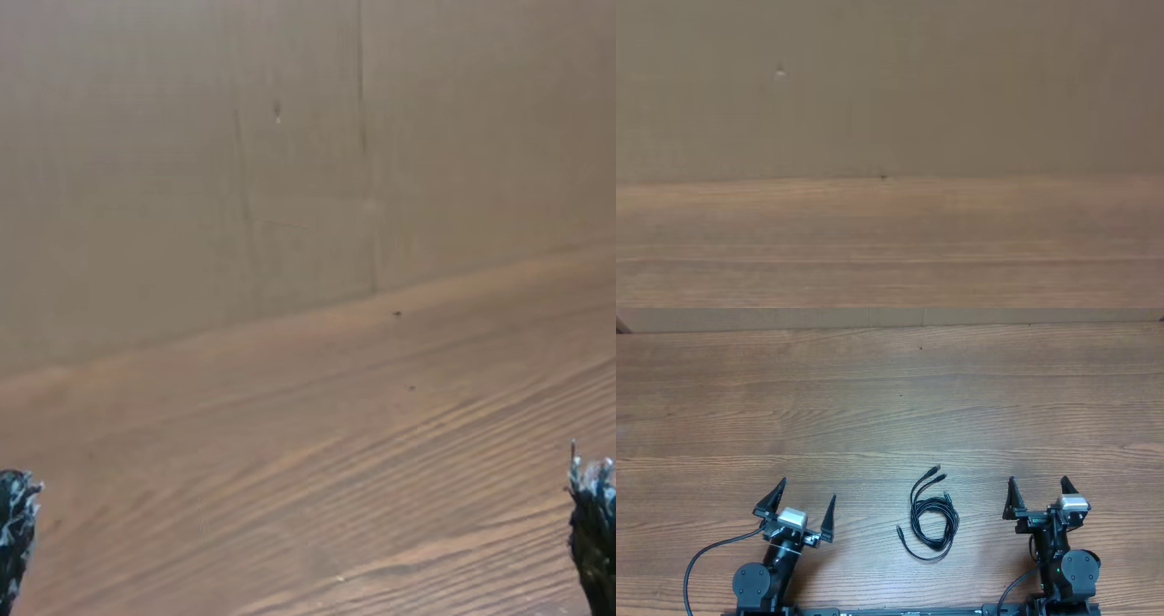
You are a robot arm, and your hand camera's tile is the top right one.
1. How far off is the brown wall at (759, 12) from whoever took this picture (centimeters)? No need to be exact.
I'd say 58 centimeters.
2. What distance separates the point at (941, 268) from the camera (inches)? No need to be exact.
About 19 inches from the camera.
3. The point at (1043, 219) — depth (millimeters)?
588 millimeters or so.
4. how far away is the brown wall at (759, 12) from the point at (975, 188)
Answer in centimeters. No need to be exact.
Around 27 centimeters, point to point.
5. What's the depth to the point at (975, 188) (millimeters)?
Somewhere near 644 millimeters.
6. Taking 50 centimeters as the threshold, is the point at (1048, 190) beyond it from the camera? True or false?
True.
